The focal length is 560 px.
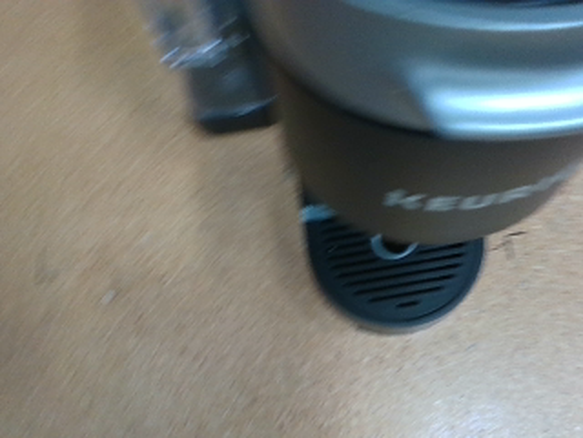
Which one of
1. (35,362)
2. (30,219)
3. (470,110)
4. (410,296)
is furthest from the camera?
(30,219)

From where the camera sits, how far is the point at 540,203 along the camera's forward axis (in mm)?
179

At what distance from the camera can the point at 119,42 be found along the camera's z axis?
48.6 cm

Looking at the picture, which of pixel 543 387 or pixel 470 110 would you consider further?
pixel 543 387

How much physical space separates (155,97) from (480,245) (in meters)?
0.28

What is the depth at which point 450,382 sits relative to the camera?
0.37 meters

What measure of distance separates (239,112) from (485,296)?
0.22 metres

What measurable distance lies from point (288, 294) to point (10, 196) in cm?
23.8

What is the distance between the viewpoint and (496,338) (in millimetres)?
372

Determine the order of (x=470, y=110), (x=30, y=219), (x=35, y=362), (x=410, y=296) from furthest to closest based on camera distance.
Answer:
(x=30, y=219) > (x=35, y=362) > (x=410, y=296) > (x=470, y=110)

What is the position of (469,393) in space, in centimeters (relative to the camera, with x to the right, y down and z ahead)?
(10.9, 11.3, 36.2)

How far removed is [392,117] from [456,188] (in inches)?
1.52

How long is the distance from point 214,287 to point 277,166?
10.4 centimetres

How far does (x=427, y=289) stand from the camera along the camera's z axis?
0.36 meters

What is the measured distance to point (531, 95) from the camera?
101mm

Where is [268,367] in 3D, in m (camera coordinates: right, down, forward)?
(-0.022, 0.101, 0.380)

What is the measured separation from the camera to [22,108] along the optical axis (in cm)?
47.3

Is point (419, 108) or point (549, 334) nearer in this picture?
point (419, 108)

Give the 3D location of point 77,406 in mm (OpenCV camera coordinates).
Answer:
(-152, 127, 382)

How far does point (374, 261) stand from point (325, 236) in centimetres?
3.7

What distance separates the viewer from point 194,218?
424 millimetres

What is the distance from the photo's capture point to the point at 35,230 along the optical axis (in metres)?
0.43

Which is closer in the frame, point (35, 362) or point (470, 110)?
point (470, 110)
